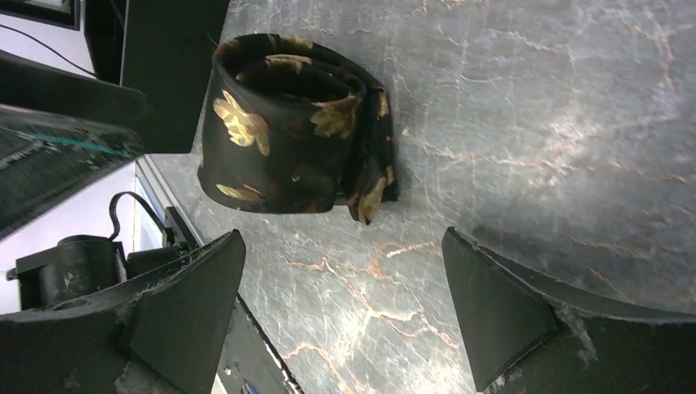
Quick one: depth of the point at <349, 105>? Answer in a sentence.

The camera is separated from the point at <349, 105> by 15.7 cm.

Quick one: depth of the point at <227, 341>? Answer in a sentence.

The camera is separated from the point at <227, 341> by 36.8 cm.

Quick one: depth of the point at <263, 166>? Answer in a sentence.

The camera is separated from the point at <263, 166> by 16.0 cm.

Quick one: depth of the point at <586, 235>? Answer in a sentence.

The camera is separated from the point at <586, 235> by 12.2 cm.

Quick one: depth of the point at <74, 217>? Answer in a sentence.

The camera is separated from the point at <74, 217> by 61.7 cm.

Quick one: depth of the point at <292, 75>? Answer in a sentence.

The camera is separated from the point at <292, 75> by 17.9 cm.

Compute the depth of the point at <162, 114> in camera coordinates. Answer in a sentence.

Measured from the camera, the point at <162, 114> is 35.9 cm away.

